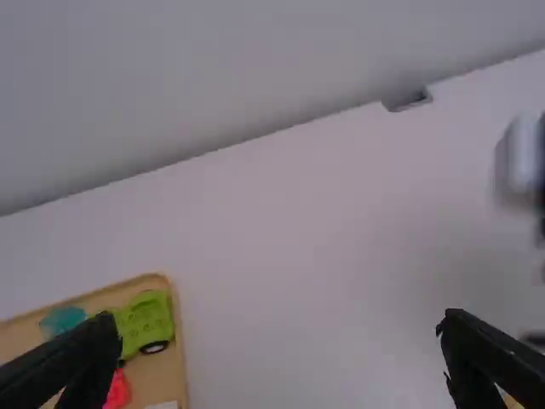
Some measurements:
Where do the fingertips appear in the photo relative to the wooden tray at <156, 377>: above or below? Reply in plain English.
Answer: The fingertips appear above the wooden tray at <156, 377> in the photo.
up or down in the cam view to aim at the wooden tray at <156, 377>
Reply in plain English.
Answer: Down, toward the wooden tray at <156, 377>.
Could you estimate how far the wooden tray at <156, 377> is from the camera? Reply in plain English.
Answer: Roughly 0.335 m.
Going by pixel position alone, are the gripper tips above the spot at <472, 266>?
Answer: No.
